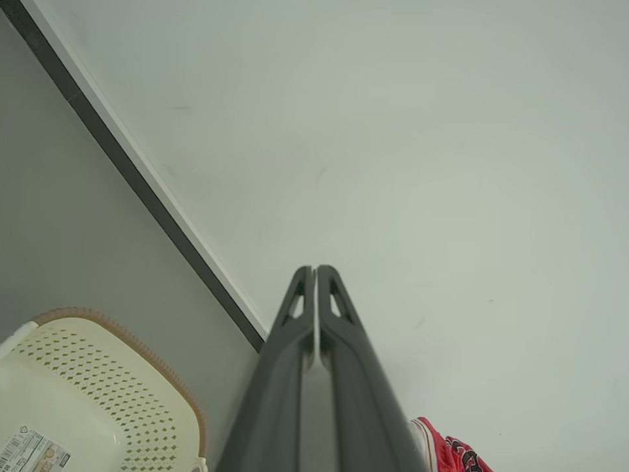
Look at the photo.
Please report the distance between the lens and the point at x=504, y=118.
approx. 517 millimeters
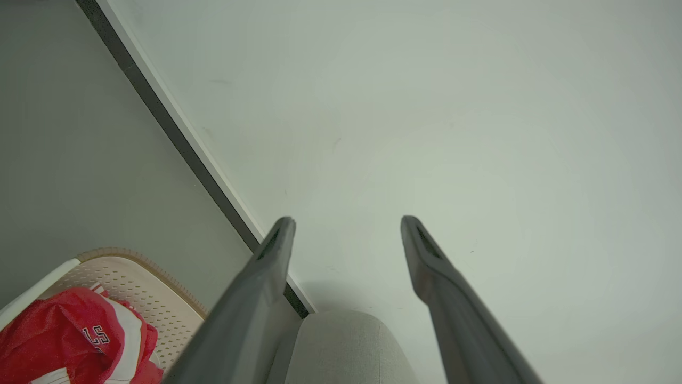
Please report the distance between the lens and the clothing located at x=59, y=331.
approx. 291 millimeters
